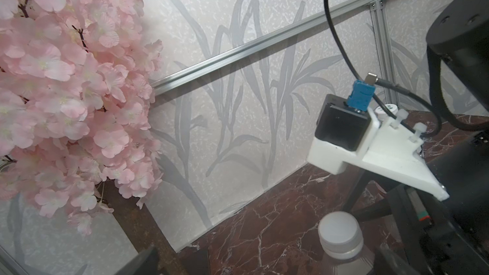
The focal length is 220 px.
Tell me if the plain white bottle cap seen at x=338, y=228 would slide into a 2.8 cm opening without touching the sides. Return JSON.
=> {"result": false}
distance camera the marble seen at x=264, y=247
Measure in cm. Return JSON.
=> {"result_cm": 49.8}
How far does the plain white bottle cap seen at x=338, y=228 lie from the point of view of this shot in cm? Return JSON.
=> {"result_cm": 21.7}
